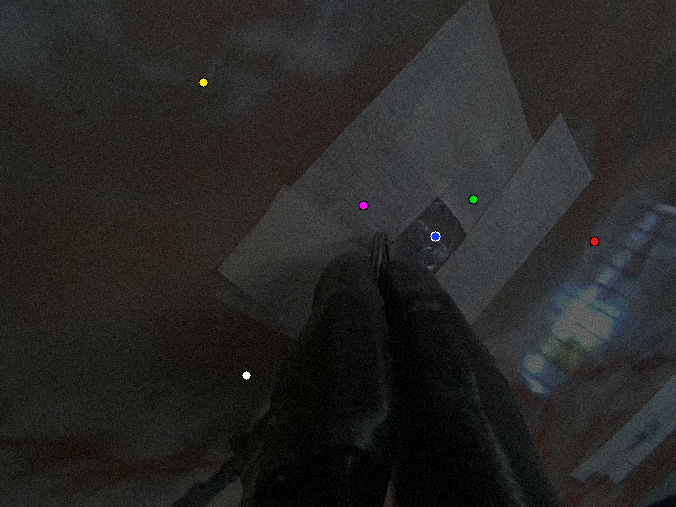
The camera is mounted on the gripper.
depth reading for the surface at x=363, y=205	11.0 cm
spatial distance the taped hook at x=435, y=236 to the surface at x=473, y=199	1.6 cm
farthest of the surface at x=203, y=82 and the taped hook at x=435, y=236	The taped hook at x=435, y=236
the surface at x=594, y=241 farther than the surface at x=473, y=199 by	4.1 cm
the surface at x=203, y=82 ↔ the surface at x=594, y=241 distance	15.7 cm
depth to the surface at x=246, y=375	12.1 cm
